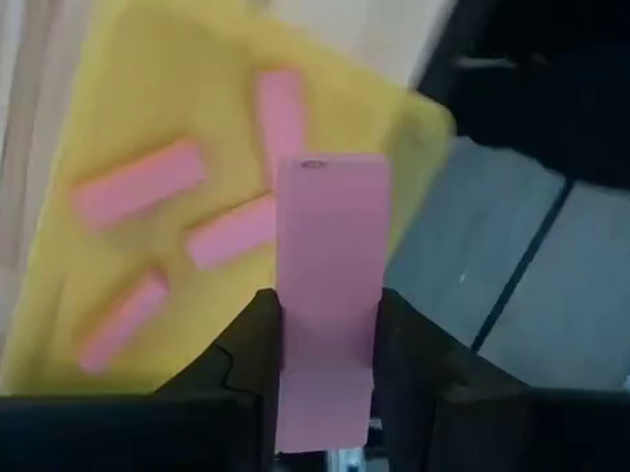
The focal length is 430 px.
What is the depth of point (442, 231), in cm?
149.5
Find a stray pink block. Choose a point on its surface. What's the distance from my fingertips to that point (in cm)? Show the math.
Where the fingertips would meet: at (321, 313), depth ≈ 11.0 cm
Stray pink block: at (109, 340), depth ≈ 28.2 cm
Ahead = object depth - fingertip depth = 28.2 - 11.0 = 17.2 cm
Right of the fingertips ≈ -12.5 cm
Down from the fingertips ≈ 4.8 cm
Straight-line distance = √(ahead² + right² + down²) = √(17.2² + (-12.5)² + 4.8²) = 21.8 cm
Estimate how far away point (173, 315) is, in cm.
30.0
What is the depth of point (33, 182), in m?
0.23
